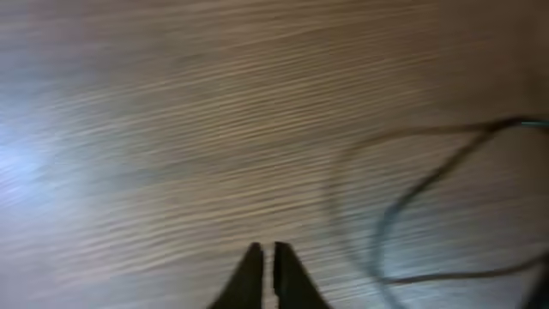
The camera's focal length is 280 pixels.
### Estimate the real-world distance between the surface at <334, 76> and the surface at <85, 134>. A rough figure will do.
5 in

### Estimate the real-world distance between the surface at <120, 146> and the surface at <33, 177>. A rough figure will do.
2 in

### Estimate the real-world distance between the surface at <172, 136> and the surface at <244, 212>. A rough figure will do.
2 in

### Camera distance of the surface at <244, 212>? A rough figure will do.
6 in

